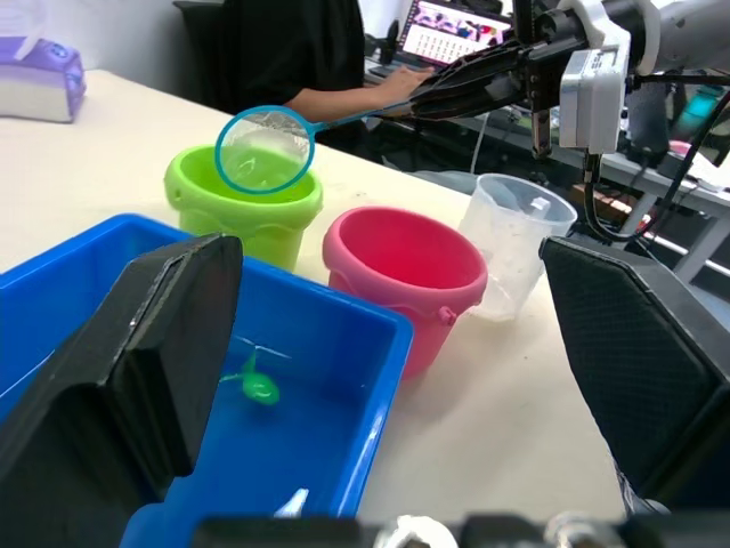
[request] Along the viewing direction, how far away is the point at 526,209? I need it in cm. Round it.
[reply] Roughly 42 cm.
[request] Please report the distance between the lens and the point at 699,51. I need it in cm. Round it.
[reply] Roughly 27 cm.
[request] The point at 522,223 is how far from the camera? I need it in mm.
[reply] Roughly 355 mm.
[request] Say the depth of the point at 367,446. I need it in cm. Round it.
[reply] Roughly 18 cm.
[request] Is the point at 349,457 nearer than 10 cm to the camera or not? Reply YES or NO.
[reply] NO.
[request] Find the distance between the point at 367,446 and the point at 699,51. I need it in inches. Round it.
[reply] Roughly 12 in.
